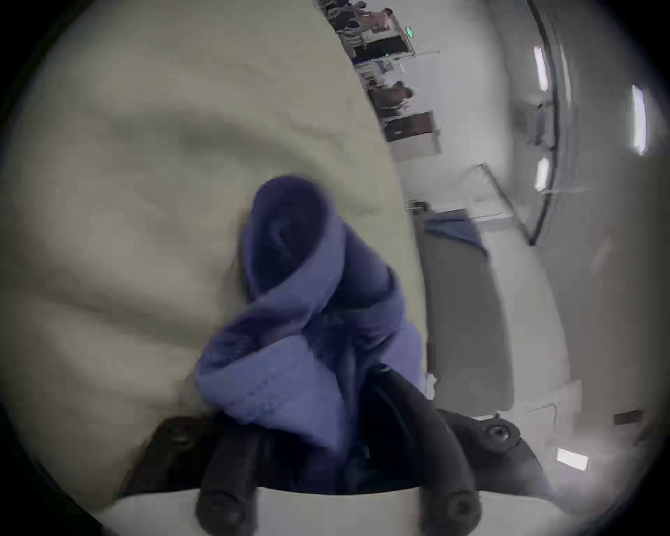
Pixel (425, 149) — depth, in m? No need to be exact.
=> 5.83 metres.
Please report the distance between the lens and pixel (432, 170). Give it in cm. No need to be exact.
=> 643 centimetres.
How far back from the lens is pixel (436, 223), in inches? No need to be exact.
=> 52 inches.
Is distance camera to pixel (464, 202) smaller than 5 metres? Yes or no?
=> No.
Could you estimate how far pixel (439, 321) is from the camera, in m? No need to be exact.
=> 0.99 metres.
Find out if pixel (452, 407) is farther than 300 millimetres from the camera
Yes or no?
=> Yes.
